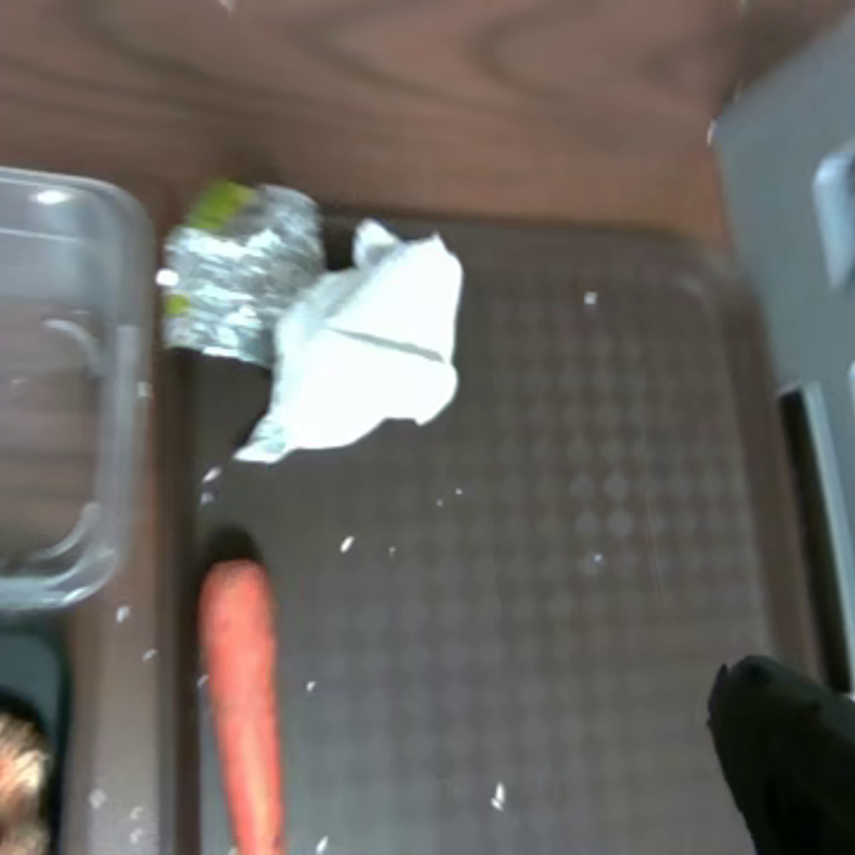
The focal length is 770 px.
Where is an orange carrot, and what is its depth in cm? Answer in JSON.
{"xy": [238, 642], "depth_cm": 28.9}
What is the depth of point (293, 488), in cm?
33.3
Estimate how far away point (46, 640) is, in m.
0.298
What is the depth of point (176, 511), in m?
0.320
